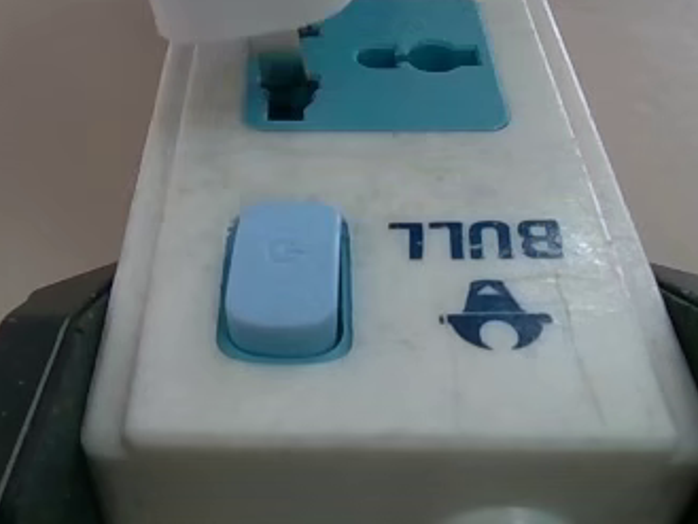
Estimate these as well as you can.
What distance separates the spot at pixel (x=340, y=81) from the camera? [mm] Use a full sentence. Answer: In camera coordinates, the spot at pixel (x=340, y=81) has a depth of 108 mm.
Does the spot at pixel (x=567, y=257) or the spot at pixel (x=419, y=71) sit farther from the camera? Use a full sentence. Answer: Measured from the camera, the farther of the spot at pixel (x=567, y=257) and the spot at pixel (x=419, y=71) is the spot at pixel (x=419, y=71).
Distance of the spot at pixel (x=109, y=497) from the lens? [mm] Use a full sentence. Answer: Along the camera's viewing axis, the spot at pixel (x=109, y=497) is 75 mm out.
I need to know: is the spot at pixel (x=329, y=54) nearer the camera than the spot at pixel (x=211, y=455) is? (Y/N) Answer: N
